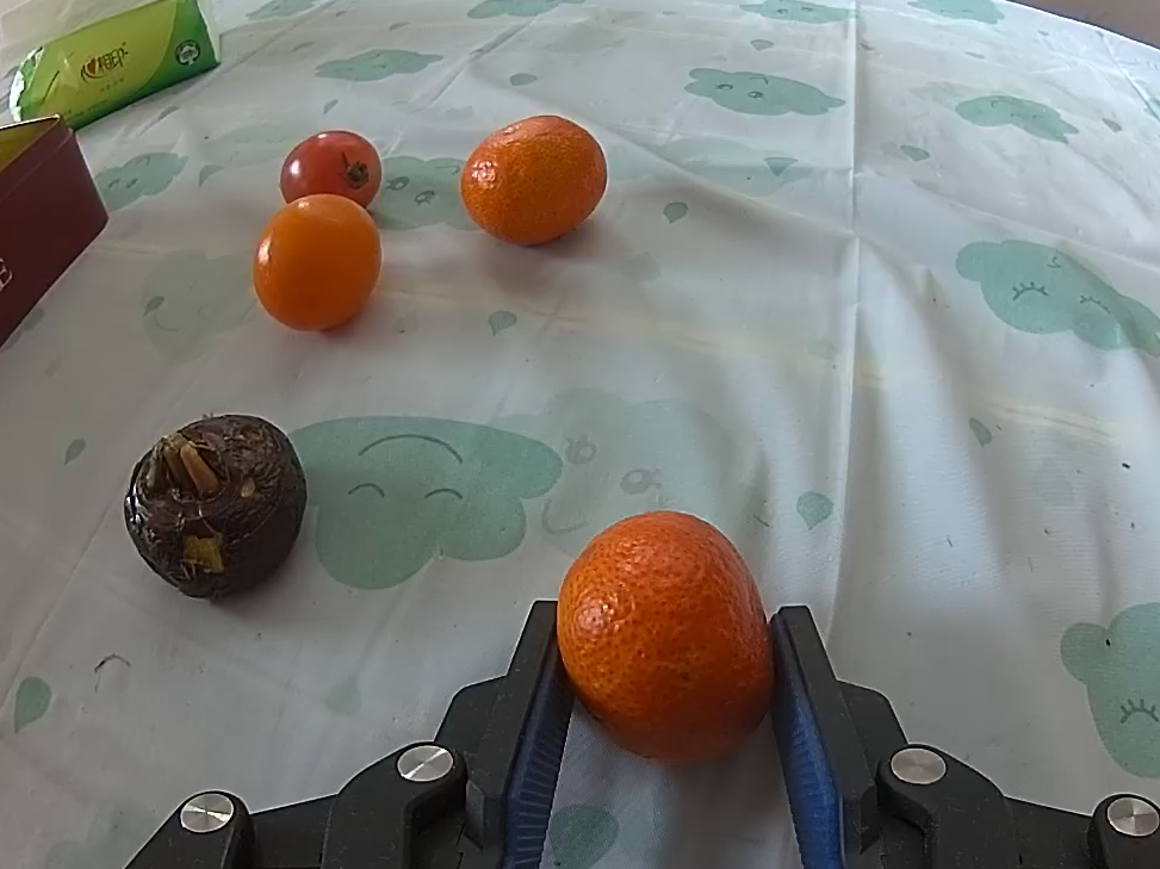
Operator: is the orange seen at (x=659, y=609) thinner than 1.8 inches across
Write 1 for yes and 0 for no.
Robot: 1
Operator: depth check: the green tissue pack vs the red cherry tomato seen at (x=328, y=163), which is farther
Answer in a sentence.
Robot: Looking at the green tissue pack and the red cherry tomato seen at (x=328, y=163), the one further back is the green tissue pack.
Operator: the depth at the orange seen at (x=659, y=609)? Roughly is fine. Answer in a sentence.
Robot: Relative to the camera, the orange seen at (x=659, y=609) sits at a depth of 4 inches.
